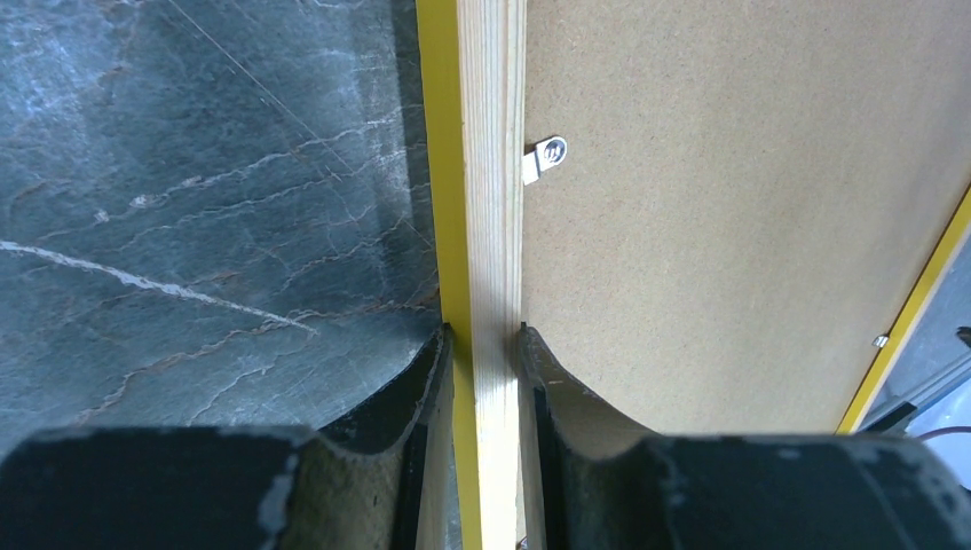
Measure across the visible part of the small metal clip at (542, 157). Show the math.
Real size ≈ 1.5 cm
Edges: (522, 172), (566, 141)
Apparent size = √((566 − 522)² + (172 − 141)²) = 54 px
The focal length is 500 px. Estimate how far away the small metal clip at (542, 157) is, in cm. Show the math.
Depth = focal length × real size / apparent size = 500 × 1.5 / 54 = 13.9 cm
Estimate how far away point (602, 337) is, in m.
0.184
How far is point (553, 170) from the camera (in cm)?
13.5
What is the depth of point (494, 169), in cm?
12.3
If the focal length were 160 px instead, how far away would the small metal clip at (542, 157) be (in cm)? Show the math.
Depth = focal length × real size / apparent size = 160 × 1.5 / 54 = 4.4 cm
